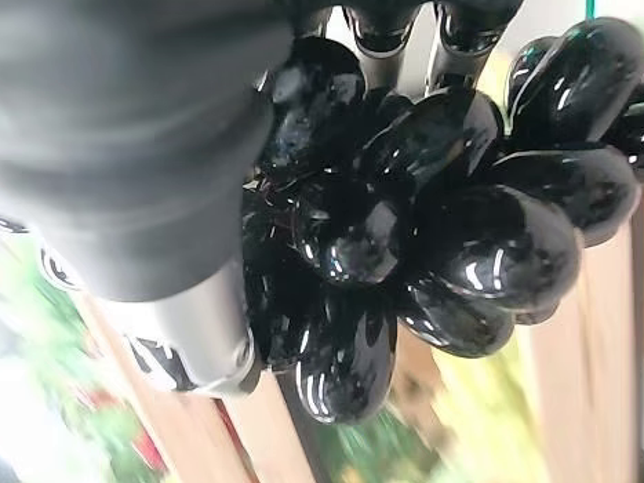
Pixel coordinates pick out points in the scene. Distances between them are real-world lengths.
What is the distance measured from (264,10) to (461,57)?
81mm

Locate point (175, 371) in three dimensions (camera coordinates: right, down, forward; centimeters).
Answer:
(-2.8, 2.5, 8.4)

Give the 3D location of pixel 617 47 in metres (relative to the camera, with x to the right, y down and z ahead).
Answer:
(0.065, -0.042, 0.098)

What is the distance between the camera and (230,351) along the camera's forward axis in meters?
0.086

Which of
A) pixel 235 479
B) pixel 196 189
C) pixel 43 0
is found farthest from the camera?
pixel 235 479

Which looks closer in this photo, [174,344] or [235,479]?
[174,344]

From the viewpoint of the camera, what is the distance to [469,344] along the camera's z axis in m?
0.093

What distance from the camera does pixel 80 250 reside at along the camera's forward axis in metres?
0.064

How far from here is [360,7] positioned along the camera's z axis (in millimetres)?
76

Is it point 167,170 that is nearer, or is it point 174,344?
point 167,170

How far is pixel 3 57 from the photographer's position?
4.4cm

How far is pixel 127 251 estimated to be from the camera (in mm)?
64

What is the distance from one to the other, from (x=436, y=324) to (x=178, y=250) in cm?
5.4

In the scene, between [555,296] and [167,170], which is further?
[555,296]

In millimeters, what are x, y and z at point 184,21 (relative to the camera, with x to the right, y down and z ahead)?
(-15, -24, 47)

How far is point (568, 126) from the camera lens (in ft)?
0.339

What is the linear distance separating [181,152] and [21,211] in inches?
0.93

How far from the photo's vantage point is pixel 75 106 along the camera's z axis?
0.048 metres

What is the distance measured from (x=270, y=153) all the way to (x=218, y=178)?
4.0cm

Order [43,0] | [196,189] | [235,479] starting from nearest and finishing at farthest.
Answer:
[43,0]
[196,189]
[235,479]

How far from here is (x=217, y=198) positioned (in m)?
0.064
